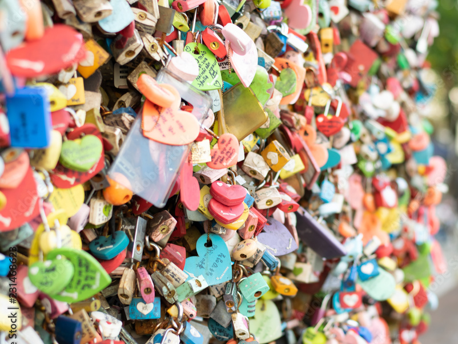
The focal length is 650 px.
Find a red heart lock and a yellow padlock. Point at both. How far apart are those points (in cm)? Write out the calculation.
Red heart lock: at (47, 52), depth: about 62.7 cm
Yellow padlock: at (48, 153), depth: about 67.8 cm
Offset in the image plane: about 9.6 cm
Depth offset = 67.8 - 62.7 = 5.1 cm
Straight-line distance = sqrt(offset in the image plane^2 + depth offset^2) = sqrt(9.6^2 + 5.1^2) = 10.9 cm
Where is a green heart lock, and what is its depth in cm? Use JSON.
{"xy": [81, 275], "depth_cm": 67.3}
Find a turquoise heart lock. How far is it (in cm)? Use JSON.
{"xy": [109, 245], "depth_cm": 76.9}
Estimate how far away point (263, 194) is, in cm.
96.8
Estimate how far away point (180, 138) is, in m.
0.789
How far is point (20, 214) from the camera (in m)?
0.657
